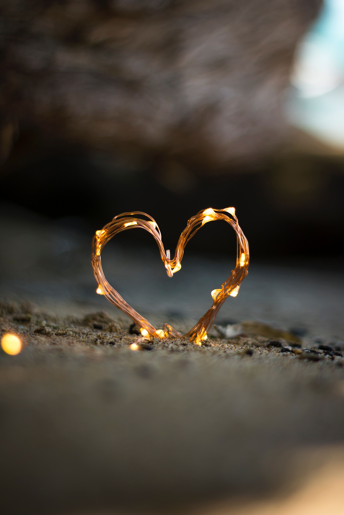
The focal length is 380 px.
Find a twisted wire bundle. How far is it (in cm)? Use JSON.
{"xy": [173, 266], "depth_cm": 19.8}
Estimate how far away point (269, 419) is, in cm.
13.9
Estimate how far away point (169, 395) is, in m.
0.149
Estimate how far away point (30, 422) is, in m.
0.128
